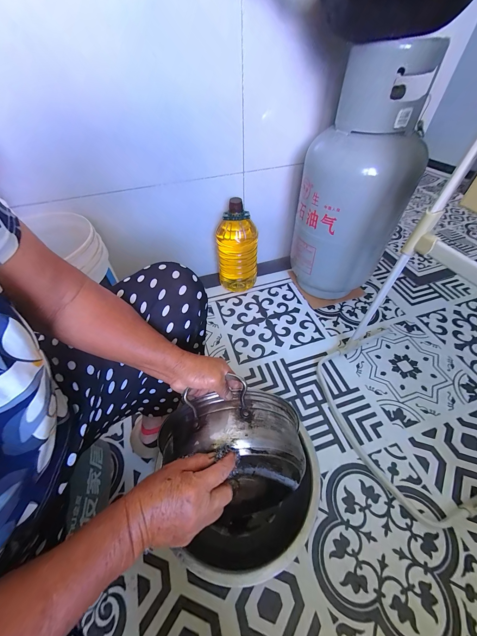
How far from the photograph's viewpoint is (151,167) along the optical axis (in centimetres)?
71.9

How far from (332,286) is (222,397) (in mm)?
623

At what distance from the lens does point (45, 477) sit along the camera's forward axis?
10.93 inches

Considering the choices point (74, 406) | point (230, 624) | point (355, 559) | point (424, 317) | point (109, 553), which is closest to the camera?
point (109, 553)

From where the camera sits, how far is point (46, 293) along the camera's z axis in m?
0.274

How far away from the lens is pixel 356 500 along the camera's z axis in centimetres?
54.3

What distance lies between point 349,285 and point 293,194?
40.9 cm

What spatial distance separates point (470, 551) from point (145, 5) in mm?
1308

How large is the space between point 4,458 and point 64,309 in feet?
0.542

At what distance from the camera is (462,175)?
393mm

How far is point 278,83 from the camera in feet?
2.275

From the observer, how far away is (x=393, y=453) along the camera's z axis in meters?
0.595

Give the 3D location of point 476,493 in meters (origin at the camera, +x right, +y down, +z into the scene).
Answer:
(0.536, 0.395, 0.533)

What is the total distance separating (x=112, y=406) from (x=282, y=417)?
0.946 feet

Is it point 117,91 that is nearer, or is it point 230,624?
point 230,624

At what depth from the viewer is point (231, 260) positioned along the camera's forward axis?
0.906 m

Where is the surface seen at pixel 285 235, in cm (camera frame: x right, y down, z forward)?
(21.3, -37.3, 106.4)

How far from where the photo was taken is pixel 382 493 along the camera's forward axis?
1.792 feet

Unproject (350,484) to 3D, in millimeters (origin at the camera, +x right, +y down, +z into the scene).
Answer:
(265, 393, 560)

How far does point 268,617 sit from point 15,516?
50.4cm

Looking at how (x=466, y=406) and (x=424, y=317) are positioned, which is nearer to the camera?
(x=466, y=406)

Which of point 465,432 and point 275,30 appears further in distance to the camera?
point 465,432

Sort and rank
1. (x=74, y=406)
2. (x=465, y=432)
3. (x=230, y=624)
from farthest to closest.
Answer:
(x=465, y=432) → (x=230, y=624) → (x=74, y=406)
